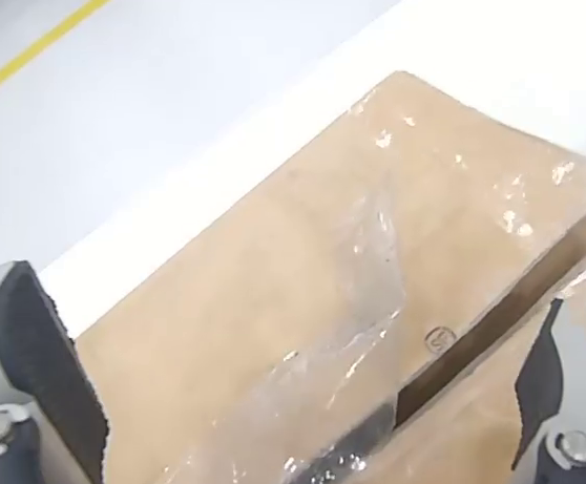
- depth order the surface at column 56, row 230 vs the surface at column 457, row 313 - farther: The surface at column 56, row 230
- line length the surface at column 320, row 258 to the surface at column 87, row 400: 112 mm
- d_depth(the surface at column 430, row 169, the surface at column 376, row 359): 34 mm
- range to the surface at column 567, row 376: 95 mm
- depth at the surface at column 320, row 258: 202 mm
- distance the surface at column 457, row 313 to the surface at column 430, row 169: 65 mm
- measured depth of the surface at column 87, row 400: 110 mm
